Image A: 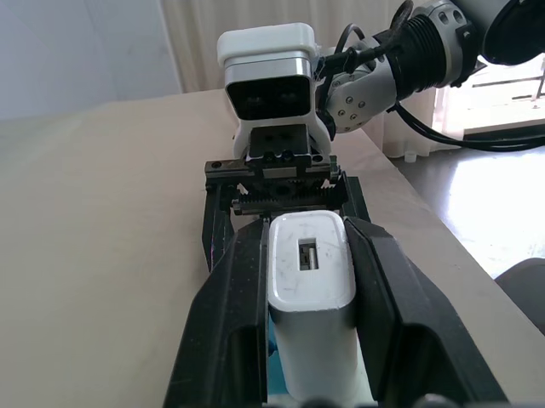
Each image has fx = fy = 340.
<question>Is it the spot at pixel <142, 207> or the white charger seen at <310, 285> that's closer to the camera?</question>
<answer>white charger seen at <310, 285></answer>
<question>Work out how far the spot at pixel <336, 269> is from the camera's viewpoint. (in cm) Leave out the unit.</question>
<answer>8.1</answer>
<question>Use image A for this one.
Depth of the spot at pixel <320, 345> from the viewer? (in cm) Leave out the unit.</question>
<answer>8.1</answer>
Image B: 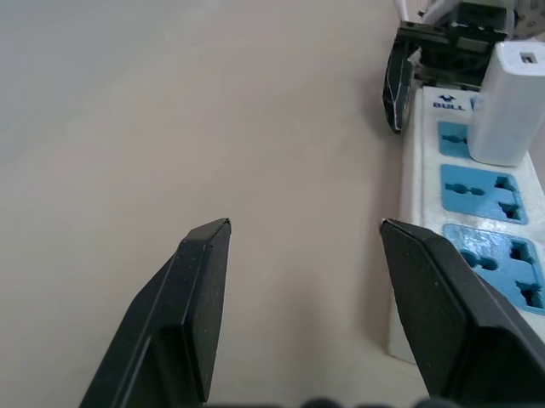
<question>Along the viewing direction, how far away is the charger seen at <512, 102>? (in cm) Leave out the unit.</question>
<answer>14.6</answer>
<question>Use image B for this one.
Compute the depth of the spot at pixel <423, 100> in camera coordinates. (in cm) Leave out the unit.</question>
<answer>21.3</answer>
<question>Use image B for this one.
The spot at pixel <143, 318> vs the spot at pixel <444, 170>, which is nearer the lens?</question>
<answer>spot at pixel <143, 318></answer>
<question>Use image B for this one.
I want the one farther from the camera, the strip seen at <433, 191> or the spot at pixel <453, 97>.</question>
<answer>spot at pixel <453, 97></answer>
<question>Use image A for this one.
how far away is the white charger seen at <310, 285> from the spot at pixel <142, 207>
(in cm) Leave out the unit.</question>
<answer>21.4</answer>
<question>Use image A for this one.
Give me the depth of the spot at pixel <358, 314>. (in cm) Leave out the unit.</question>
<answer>7.9</answer>
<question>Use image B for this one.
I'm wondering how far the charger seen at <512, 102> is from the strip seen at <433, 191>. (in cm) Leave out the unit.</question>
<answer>5.0</answer>
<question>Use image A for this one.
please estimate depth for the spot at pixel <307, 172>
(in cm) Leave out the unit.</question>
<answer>18.9</answer>
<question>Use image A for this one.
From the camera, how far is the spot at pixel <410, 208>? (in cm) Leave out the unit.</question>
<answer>22.3</answer>
